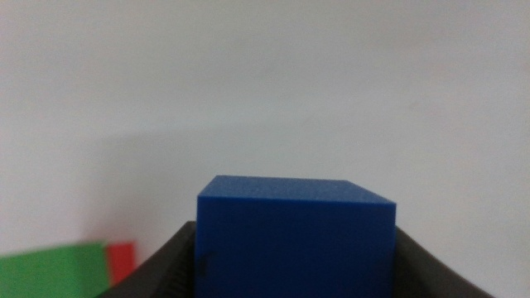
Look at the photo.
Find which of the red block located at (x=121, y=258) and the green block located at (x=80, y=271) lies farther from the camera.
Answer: The red block.
